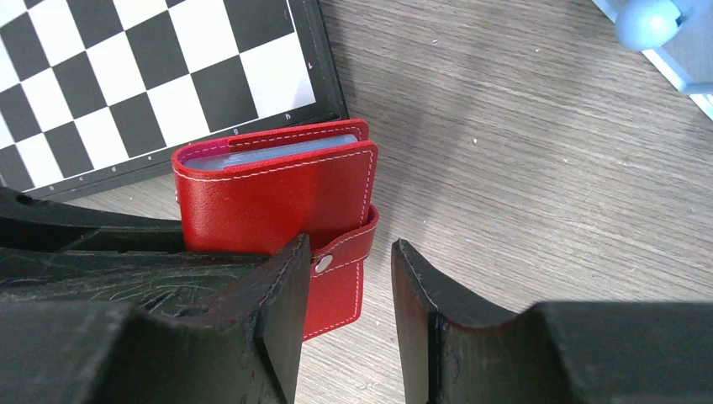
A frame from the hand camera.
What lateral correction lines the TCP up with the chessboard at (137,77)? Left 13.2cm
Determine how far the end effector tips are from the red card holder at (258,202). Around 4.2cm
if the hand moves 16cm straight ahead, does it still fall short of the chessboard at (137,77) No
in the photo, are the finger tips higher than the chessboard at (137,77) No
